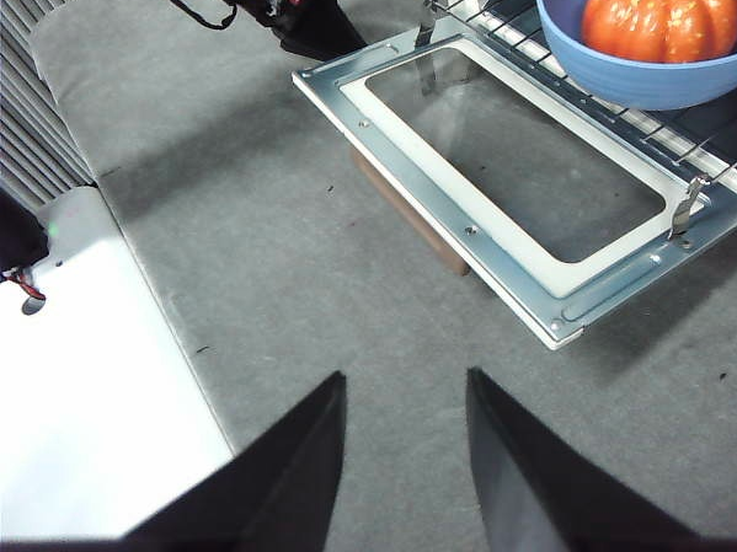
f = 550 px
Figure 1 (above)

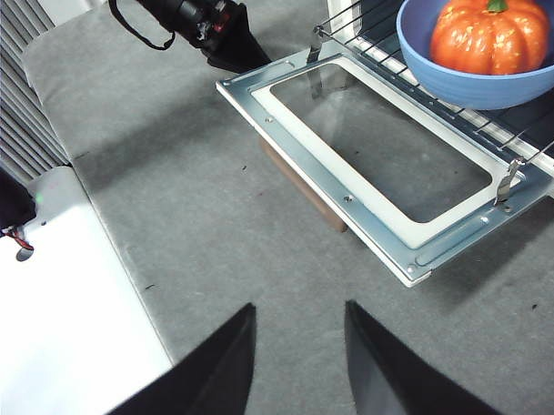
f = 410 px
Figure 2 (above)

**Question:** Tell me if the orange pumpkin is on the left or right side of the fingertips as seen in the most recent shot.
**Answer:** Right

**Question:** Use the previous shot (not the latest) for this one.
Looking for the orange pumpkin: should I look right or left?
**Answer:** Right

